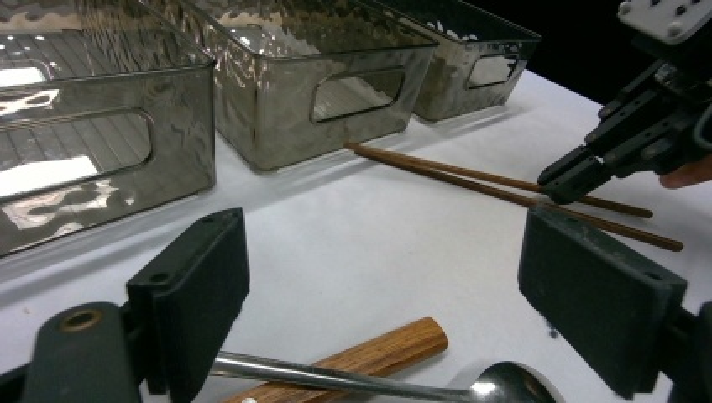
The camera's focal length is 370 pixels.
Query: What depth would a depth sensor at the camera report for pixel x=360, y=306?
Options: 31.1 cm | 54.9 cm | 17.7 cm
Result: 17.7 cm
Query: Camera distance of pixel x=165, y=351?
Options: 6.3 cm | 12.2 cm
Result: 6.3 cm
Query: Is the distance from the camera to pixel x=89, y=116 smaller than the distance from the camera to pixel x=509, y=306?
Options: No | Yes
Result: Yes
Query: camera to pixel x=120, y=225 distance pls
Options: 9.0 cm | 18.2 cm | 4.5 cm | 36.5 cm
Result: 18.2 cm
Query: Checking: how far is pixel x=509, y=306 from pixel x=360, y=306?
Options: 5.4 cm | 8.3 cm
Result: 8.3 cm
